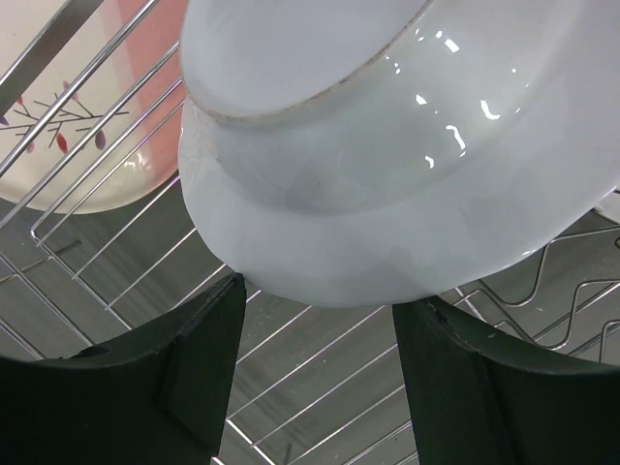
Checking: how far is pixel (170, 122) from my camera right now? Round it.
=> approximately 25 cm
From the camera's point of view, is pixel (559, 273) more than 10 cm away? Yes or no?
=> yes
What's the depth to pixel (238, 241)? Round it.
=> approximately 13 cm
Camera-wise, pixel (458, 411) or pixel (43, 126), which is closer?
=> pixel (458, 411)
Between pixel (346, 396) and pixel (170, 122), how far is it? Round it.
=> approximately 24 cm
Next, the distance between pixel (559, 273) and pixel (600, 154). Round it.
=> approximately 23 cm
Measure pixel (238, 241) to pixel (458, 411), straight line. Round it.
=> approximately 8 cm
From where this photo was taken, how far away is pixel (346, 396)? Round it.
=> approximately 30 cm
